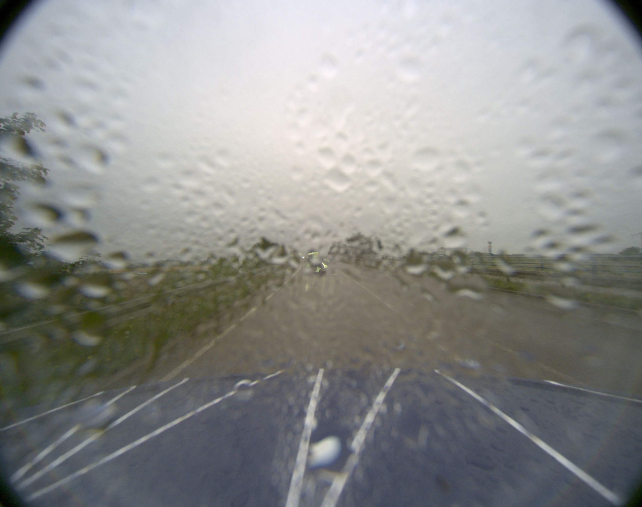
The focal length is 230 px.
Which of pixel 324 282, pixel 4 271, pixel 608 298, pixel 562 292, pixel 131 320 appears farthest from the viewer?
pixel 324 282

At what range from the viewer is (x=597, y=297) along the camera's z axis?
23.0 ft

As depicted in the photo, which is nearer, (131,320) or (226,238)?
(131,320)

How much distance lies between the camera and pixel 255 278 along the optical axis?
10222 mm

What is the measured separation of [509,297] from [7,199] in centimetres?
1400

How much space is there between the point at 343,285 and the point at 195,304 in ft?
24.3

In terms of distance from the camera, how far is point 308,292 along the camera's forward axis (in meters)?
9.91

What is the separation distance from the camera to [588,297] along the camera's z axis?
6.90m

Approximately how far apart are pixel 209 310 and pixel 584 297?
1088cm

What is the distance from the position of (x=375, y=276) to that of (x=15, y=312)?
15331 mm

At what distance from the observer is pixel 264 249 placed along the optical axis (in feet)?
117

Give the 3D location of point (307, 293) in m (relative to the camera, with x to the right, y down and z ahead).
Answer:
(-0.62, 1.59, 9.61)

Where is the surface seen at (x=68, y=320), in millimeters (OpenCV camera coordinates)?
(-5958, 1518, 5304)

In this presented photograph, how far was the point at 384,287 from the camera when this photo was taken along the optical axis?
10609mm

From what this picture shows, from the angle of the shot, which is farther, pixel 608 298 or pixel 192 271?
pixel 192 271

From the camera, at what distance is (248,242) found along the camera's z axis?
332 inches

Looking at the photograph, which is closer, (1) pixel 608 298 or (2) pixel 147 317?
(2) pixel 147 317

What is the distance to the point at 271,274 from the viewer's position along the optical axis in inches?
581

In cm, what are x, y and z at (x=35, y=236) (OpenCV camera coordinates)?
(-640, -45, 503)

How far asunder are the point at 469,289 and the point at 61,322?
13.9 m

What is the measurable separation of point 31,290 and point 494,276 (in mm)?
14905

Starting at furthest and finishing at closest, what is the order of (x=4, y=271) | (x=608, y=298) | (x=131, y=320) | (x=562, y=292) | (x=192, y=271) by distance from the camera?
(x=192, y=271) → (x=562, y=292) → (x=608, y=298) → (x=4, y=271) → (x=131, y=320)

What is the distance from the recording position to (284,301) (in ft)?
26.6
